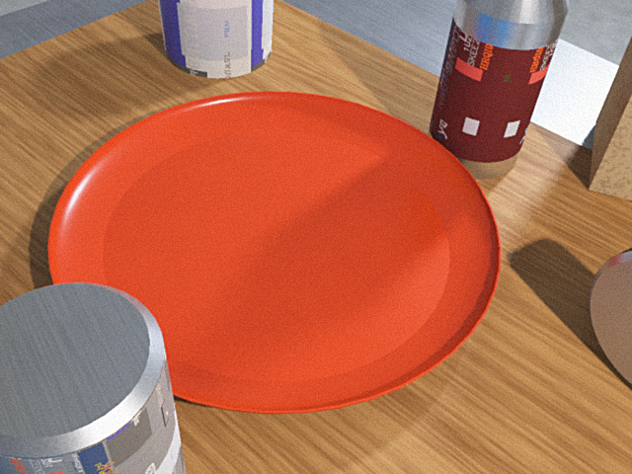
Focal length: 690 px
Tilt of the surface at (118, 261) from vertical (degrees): 90
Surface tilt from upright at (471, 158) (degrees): 1
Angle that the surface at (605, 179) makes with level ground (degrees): 90
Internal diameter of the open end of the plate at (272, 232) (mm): 262
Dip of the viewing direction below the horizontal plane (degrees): 45
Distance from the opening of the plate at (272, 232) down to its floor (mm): 16
